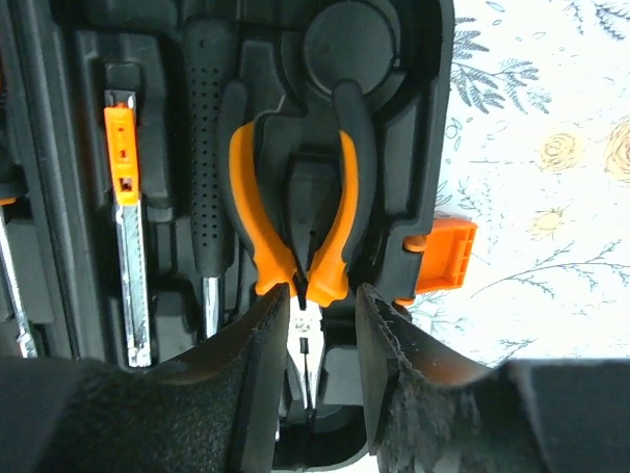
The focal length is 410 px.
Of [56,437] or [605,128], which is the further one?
[605,128]

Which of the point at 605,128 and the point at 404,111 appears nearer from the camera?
the point at 404,111

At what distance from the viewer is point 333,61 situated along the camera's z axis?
0.159m

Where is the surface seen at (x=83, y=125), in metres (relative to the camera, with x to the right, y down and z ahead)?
(-0.087, -0.042, 0.155)

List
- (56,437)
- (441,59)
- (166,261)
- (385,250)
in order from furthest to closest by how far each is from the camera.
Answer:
(166,261)
(385,250)
(441,59)
(56,437)

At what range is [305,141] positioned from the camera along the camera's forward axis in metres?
0.181

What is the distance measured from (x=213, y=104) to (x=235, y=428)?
129mm

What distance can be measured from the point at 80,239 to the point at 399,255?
0.440 feet

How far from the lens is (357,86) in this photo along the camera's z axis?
5.97 inches

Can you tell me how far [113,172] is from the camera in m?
0.162

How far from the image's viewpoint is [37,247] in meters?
0.175

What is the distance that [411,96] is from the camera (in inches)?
6.32

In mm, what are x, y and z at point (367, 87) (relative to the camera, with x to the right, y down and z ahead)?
(21, -60, 164)

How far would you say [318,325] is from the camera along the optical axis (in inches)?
7.40

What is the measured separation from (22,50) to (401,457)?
0.170 metres

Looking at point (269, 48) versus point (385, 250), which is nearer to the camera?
point (269, 48)

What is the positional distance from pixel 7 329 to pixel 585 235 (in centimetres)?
29.9

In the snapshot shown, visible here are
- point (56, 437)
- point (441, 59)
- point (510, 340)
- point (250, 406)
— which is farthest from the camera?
point (510, 340)

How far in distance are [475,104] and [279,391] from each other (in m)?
0.153

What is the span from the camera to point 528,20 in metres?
0.175

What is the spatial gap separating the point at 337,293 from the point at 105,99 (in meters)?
0.118

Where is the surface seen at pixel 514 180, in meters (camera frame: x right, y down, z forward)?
(0.100, -0.028, 0.203)

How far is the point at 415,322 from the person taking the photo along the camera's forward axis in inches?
9.08
